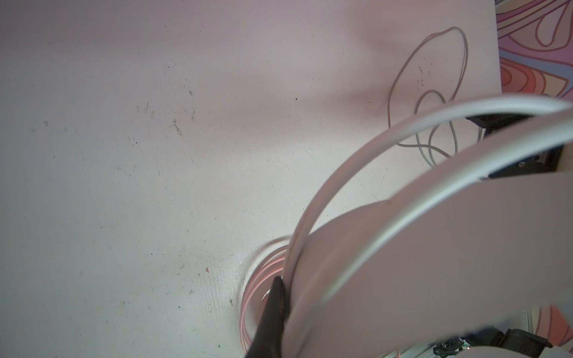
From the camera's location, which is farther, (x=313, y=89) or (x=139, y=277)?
(x=313, y=89)

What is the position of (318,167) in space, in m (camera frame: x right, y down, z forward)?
(0.056, -0.015, 0.362)

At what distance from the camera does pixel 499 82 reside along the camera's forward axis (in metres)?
0.542

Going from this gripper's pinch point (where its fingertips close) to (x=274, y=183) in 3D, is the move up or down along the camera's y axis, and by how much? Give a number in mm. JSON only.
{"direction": "up", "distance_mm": 40}

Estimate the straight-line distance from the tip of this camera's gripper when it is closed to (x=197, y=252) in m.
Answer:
0.250

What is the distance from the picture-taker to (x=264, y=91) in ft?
1.068

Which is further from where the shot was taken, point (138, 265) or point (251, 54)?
point (251, 54)

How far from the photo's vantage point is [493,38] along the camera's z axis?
52.9 centimetres

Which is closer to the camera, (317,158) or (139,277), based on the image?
(139,277)

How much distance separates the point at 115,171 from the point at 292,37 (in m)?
0.327

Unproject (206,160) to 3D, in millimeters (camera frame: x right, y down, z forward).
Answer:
(-121, -22, 298)

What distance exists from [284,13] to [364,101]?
0.668ft

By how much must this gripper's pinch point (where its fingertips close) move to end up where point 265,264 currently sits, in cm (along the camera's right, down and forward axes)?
(-3.5, 8.4, 23.4)

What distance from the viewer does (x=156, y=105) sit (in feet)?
0.902

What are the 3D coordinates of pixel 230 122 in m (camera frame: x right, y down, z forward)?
(-0.088, -0.077, 0.308)

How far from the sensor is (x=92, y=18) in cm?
25.0

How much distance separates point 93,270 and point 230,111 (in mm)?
267

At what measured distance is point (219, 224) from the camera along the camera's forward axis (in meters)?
0.307

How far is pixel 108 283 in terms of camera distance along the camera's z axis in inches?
10.33

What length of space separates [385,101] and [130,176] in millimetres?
456

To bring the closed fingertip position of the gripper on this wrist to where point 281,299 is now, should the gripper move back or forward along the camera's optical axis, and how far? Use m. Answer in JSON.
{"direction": "back", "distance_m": 0.017}

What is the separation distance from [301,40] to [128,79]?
0.875 feet

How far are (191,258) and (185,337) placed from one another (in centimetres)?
10.9

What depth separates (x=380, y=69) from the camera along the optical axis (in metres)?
0.403

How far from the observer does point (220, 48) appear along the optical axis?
301 millimetres
